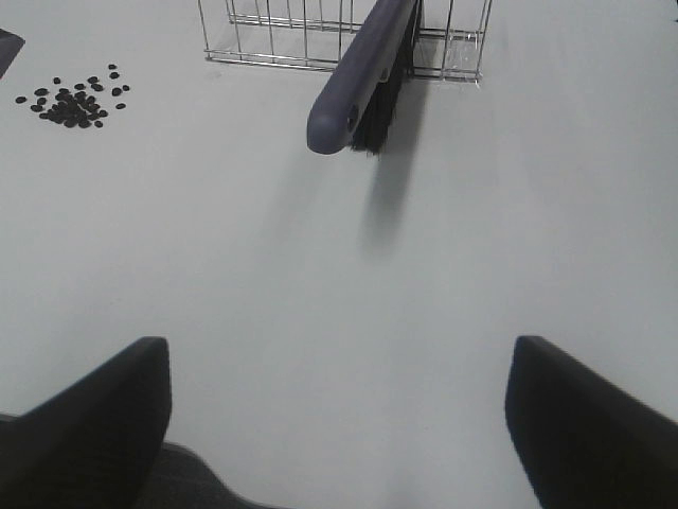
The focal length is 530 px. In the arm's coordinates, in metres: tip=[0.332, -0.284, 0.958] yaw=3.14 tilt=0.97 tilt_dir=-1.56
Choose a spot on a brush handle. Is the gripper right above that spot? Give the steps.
Brush handle: pixel (335, 116)
Spot straight below the gripper: below the picture
Offset right in the picture ≈ 0.001 m
Offset up in the picture ≈ 0.204 m
Picture right, in the arm's axes = (cos(yaw), sin(yaw)) = (cos(3.14), sin(3.14)) = (-1.000, 0.002)
Picture up, in the arm's axes = (-sin(yaw), cos(yaw)) = (-0.002, -1.000)
Move = offset right · picture right + offset up · picture up = 0.001 · (-1.000, 0.002) + 0.204 · (-0.002, -1.000) = (-0.001, -0.204) m
Target = tip + move = (0.332, -0.284) + (-0.001, -0.204) = (0.331, -0.488) m
Length of the move = √((-0.001)² + (-0.204)²) = 0.204 m
Lined up (within 0.02 m)? 0.204 ≥ 0.02, so no
